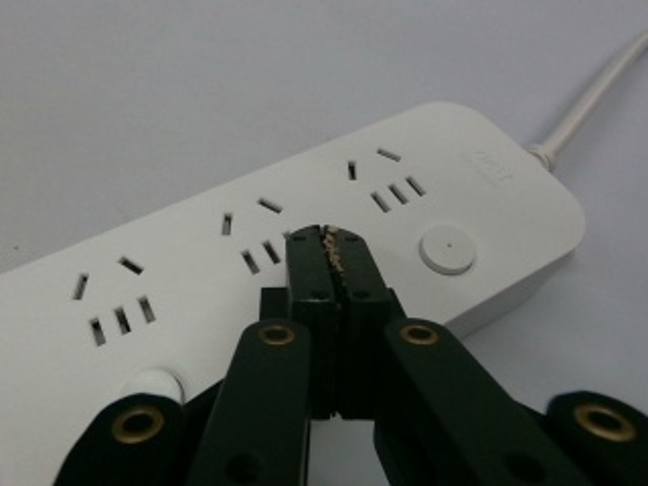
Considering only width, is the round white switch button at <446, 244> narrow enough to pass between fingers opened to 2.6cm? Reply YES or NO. YES
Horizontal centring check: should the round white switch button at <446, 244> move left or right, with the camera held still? left
